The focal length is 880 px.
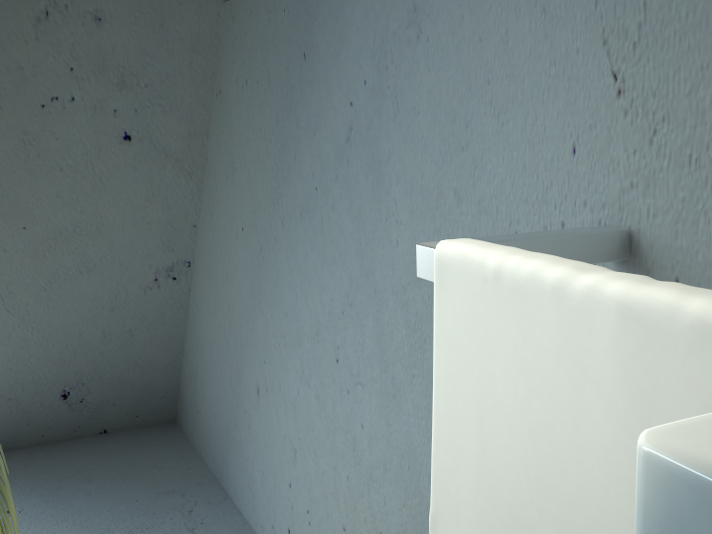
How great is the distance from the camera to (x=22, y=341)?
244 centimetres

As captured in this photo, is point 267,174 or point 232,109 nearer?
point 267,174

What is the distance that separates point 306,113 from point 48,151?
0.80 metres

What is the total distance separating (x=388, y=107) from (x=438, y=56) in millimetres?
158

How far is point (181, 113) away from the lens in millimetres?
2086

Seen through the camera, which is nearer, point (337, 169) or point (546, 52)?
point (546, 52)

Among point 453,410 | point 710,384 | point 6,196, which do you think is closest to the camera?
point 710,384

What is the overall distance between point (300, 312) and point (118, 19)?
2.46 feet

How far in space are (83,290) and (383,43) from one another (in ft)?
4.75

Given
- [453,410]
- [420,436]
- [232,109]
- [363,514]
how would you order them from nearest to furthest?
[453,410]
[420,436]
[363,514]
[232,109]

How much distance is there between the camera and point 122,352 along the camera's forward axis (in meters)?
2.62

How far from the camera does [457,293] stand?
667mm

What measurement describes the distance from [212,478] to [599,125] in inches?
74.9

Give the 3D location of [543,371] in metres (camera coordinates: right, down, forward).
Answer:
(0.12, 0.07, 0.57)

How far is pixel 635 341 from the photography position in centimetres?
48

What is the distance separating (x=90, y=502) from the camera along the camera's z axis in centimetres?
234

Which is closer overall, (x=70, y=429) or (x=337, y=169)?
(x=337, y=169)

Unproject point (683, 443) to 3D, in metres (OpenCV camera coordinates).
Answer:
(0.07, 0.04, 0.20)

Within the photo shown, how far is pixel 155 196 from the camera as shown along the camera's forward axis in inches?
88.0

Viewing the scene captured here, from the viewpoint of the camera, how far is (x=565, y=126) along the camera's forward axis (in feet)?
2.81

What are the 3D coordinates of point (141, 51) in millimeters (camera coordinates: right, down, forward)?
(-465, -469, 1935)

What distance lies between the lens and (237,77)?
188 centimetres

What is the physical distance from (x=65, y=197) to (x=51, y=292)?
33 centimetres
